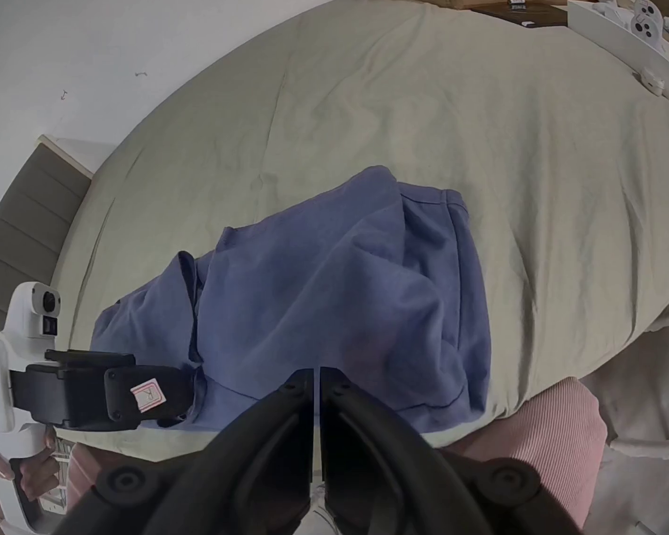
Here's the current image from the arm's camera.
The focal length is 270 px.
(1) What is the depth value of the point at (494, 199)?
Solution: approximately 17.8 centimetres
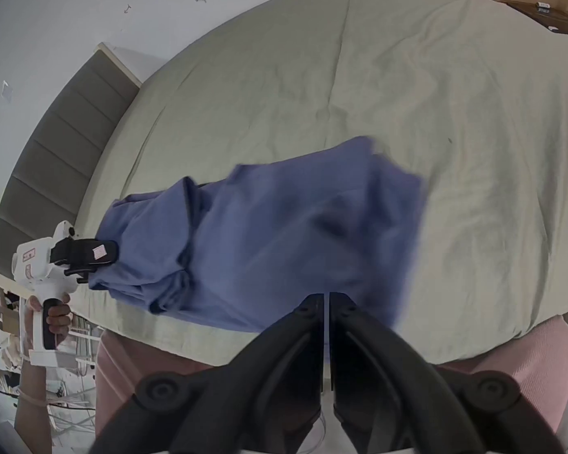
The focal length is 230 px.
(2) What is the depth value of the point at (187, 174)?
Solution: approximately 34.2 centimetres
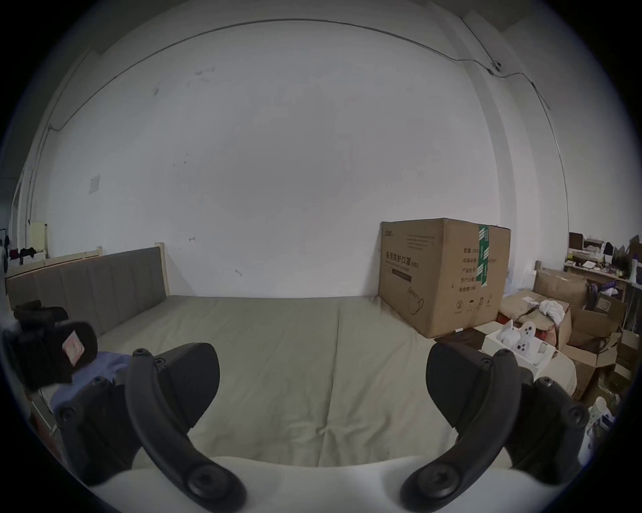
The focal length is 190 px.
(3) What is the depth value of the point at (362, 368)?
Solution: approximately 51.9 centimetres
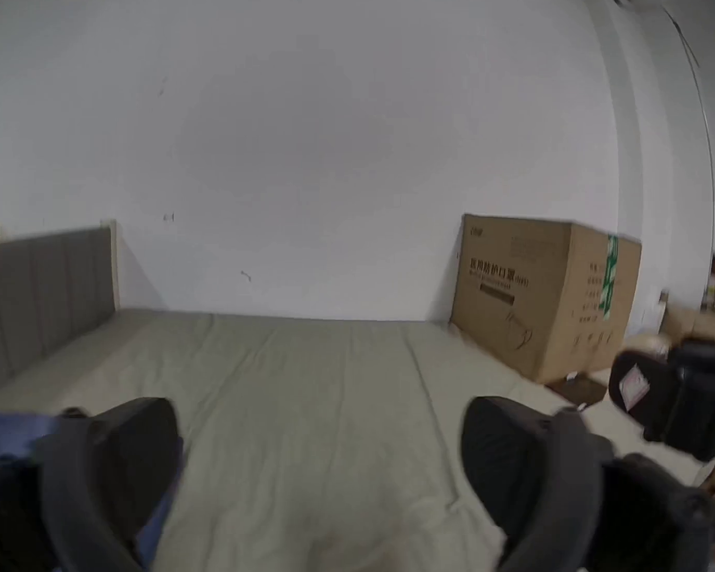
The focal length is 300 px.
(4) What is the depth value of the point at (276, 160)?
Solution: approximately 103.1 centimetres
